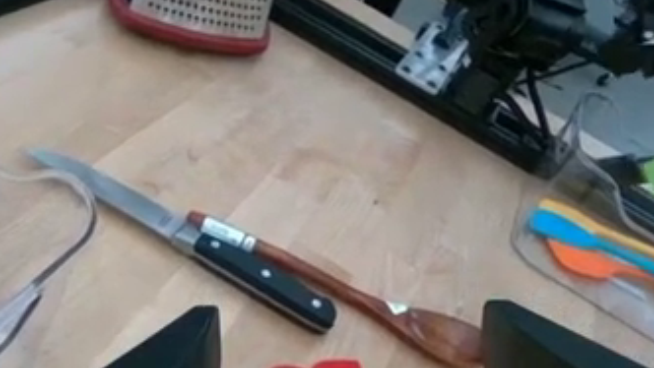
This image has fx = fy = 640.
The surface at (505, 109) and the surface at (605, 197) sit about 138 millimetres from each other.
Comparing the surface at (625, 327) with the surface at (605, 197), the nearer to the camera is the surface at (625, 327).
The camera is separated from the surface at (148, 203) by 404 millimetres.
In the depth comparison of the surface at (123, 307) and the surface at (505, 109), the closer one is the surface at (123, 307).
The surface at (603, 341) appears at a camera distance of 506 millimetres.
The surface at (182, 61) lies at roughly 559 millimetres from the camera.
